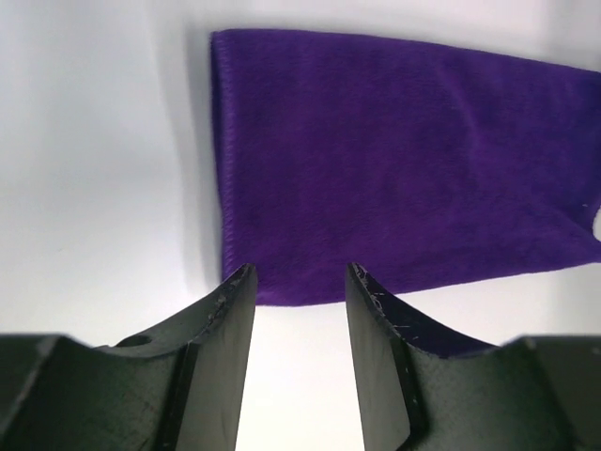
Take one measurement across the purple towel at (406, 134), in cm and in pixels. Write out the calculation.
True size ≈ 15.0 cm
Edges: (406, 40), (406, 291)
Size in pixels = 291 − 40 = 251 px
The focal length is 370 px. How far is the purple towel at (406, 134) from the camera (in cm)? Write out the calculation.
Depth = focal length × true size / size in pixels = 370 × 15.0 / 251 = 22.1 cm
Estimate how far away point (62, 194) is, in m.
0.17
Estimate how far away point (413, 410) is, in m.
0.06
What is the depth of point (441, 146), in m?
0.22
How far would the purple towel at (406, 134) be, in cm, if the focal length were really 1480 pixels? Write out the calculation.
Depth = focal length × true size / size in pixels = 1480 × 15.0 / 251 = 88.4 cm
